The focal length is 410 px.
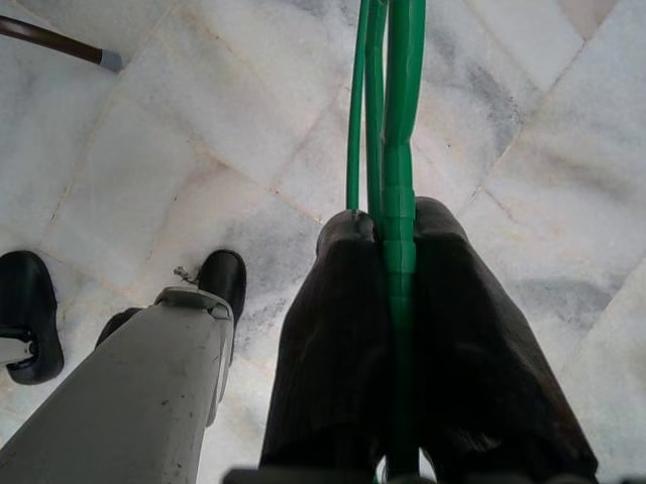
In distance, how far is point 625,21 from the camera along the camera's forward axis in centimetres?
68.2

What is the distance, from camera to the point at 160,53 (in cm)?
58.9

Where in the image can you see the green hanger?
[390, 130]

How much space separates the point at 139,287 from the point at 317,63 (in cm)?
43.0

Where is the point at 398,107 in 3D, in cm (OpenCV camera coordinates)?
(1.2, -2.1, 6.8)

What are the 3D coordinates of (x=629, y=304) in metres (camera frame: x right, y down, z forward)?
(0.535, 0.123, 0.715)

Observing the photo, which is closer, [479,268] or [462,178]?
[479,268]

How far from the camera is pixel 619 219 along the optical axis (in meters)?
0.70

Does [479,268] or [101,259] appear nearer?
[479,268]

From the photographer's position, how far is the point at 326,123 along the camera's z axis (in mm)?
624

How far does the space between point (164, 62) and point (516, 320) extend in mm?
645

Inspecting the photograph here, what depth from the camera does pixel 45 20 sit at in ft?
1.85

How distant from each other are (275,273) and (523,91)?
0.50m

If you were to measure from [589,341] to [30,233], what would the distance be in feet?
3.01

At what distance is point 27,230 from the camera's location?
1.910ft

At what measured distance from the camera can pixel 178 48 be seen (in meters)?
0.59

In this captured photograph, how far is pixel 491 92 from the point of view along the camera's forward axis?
0.65m

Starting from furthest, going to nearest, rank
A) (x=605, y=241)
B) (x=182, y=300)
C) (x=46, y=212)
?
(x=605, y=241) > (x=46, y=212) > (x=182, y=300)
